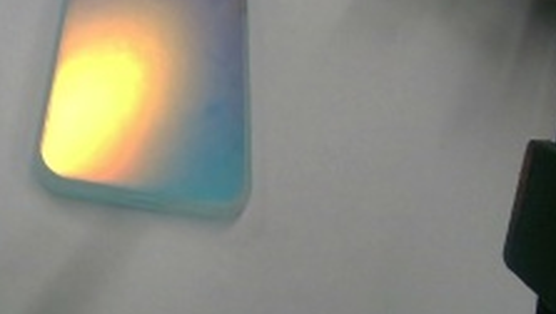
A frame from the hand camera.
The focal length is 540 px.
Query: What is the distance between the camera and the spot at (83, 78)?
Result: roughly 18.0 centimetres
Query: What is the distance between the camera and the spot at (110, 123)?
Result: roughly 17.8 centimetres
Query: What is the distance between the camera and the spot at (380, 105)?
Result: roughly 25.0 centimetres
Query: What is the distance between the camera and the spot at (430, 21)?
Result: roughly 29.8 centimetres
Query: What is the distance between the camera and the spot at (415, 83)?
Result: roughly 26.9 centimetres
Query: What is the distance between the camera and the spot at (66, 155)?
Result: roughly 16.5 centimetres
